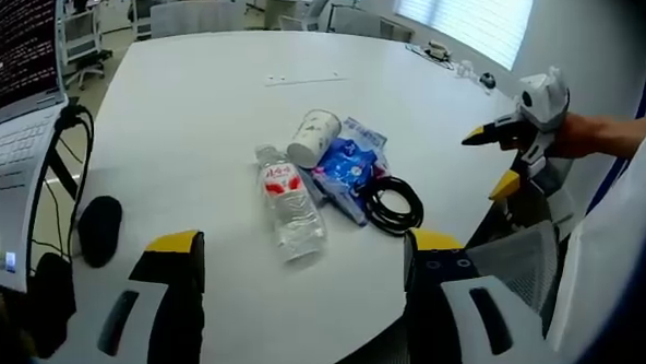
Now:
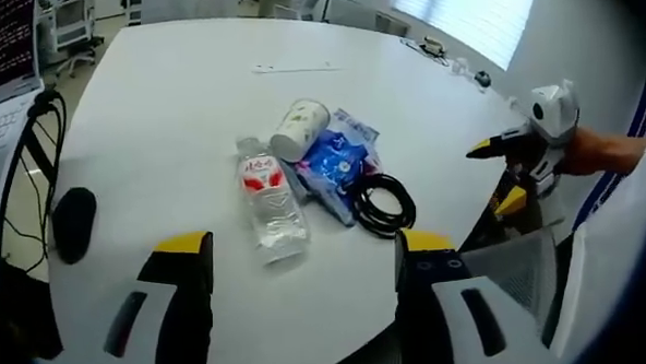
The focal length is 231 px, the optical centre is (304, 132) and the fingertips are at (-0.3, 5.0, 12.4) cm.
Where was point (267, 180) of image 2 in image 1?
[287, 184]
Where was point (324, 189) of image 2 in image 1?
[338, 192]
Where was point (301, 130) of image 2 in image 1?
[315, 139]
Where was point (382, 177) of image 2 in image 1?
[391, 180]
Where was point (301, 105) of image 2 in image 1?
[314, 116]
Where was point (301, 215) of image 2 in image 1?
[318, 216]
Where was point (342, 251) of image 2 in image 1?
[356, 249]
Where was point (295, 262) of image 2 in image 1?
[313, 259]
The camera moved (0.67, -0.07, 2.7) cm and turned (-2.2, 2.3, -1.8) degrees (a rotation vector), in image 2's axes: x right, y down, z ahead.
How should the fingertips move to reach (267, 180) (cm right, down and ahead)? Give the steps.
Same point in image 1: (287, 184)
Lens distortion: small
With the camera's turn undone = (287, 184) rotated by (2.2, -2.3, 1.8) degrees = (276, 174)
Parallax in x = 276 − 267 = 9 px, too small to triangulate
Depth ≈ 24.6 cm
Right of the camera = (x − centre x) × depth ÷ focal length = (267 − 304) × 24.6 ÷ 231 = -3.9 cm
Down from the camera = (y − centre y) × depth ÷ focal length = (180 − 132) × 24.6 ÷ 231 = 5.1 cm
Offset = (right, down, depth) − fingertips = (-3.9, 5.1, 24.6) − (-0.3, 5.0, 12.4) = (-3.6, 0.1, 12.2) cm
Would closing now pinch that exact spot? no
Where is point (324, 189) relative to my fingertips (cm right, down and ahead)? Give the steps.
Same point in image 1: (338, 192)
Lens distortion: small
With the camera's turn undone = (338, 192) rotated by (2.2, -2.3, 1.8) degrees = (327, 183)
Parallax in y = 183 − 189 = -6 px, too small to triangulate
Depth ≈ 28.1 cm
Right of the camera ≈ 2.5 cm
Down from the camera ≈ 7.1 cm
Offset = (right, down, depth) − fingertips = (2.5, 7.1, 28.1) − (-0.3, 5.0, 12.4) = (2.8, 2.1, 15.7) cm
Would closing now pinch that exact spot? no
